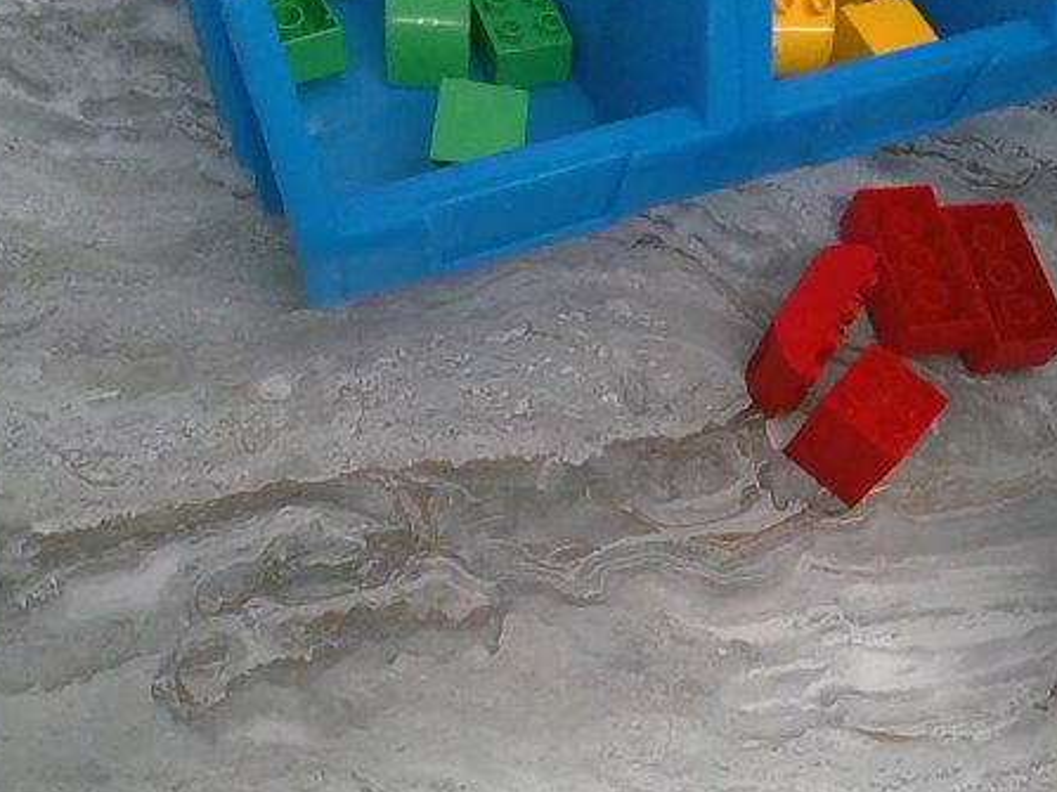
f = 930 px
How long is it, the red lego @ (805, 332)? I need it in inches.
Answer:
2.6
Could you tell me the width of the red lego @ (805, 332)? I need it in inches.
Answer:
0.9
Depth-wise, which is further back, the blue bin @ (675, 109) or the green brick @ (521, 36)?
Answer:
green brick
